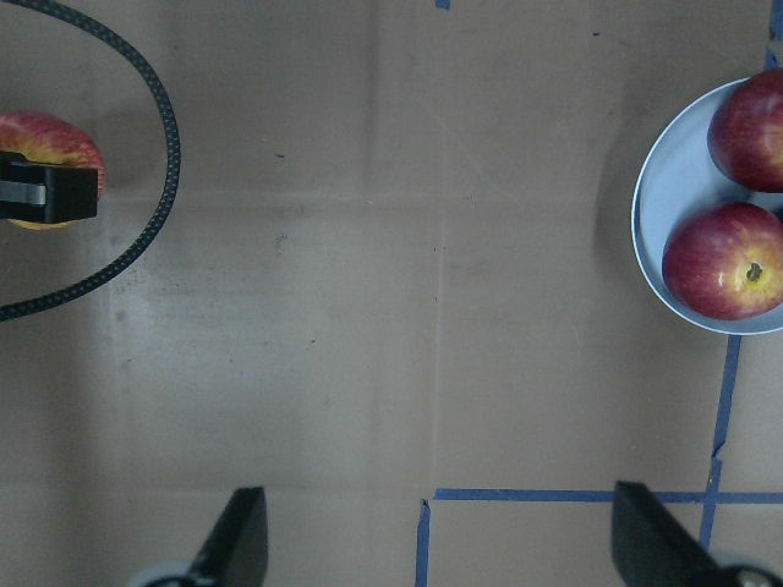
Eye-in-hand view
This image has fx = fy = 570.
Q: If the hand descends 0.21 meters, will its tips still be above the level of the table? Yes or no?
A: Yes
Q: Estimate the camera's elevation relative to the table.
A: It's 0.424 meters up.
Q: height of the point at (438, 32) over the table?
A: Its height is 0.000 meters.
